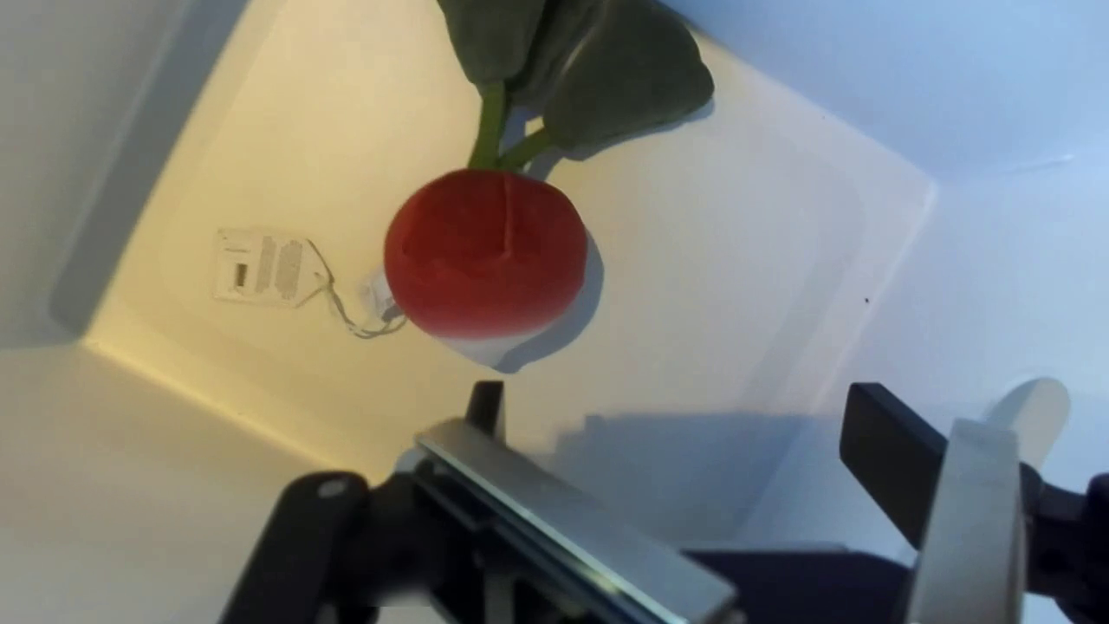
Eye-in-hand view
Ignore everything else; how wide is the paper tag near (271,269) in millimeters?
roughly 35 mm
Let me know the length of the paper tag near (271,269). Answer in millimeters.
roughly 52 mm
